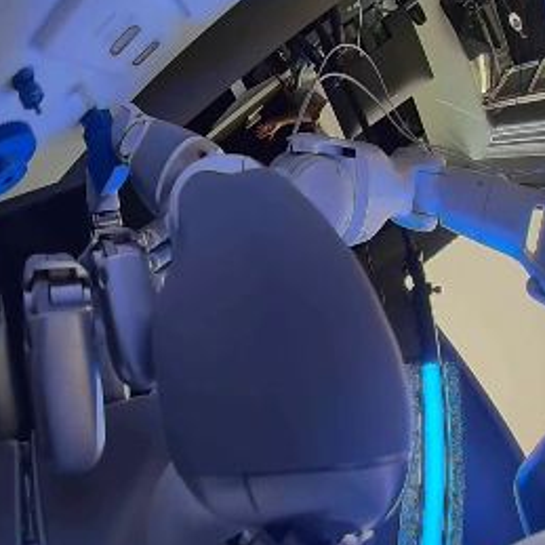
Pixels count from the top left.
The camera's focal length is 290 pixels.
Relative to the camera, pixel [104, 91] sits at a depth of 7 inches.
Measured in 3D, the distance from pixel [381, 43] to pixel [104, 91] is 57 inches.
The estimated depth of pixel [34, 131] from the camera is 6 inches.
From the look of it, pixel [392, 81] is 50 inches from the camera.
